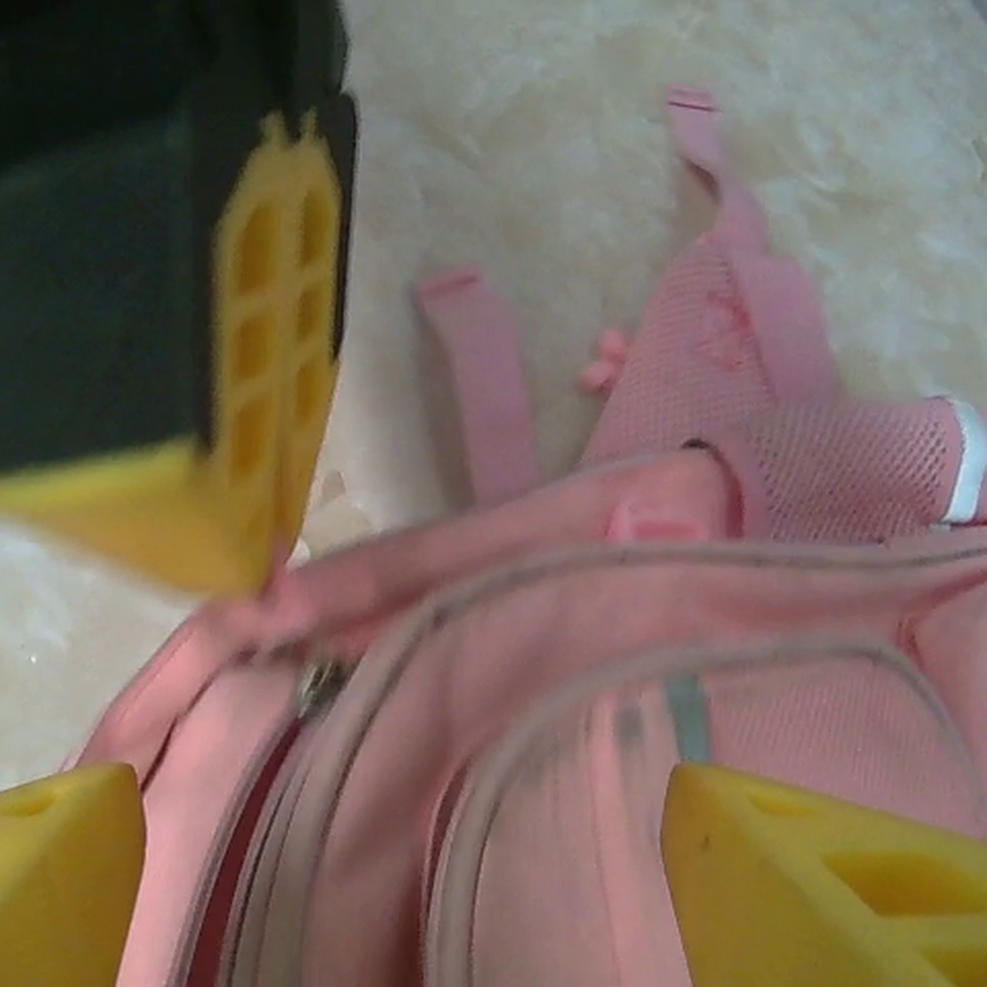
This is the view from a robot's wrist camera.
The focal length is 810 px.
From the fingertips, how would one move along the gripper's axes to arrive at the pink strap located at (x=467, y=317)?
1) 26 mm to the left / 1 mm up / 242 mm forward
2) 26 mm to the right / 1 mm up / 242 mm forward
2
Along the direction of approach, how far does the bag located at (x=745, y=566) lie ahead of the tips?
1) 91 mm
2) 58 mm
1
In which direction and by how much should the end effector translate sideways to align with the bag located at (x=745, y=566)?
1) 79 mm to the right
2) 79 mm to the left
1
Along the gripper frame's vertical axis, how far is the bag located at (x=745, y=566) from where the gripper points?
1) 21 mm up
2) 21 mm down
2
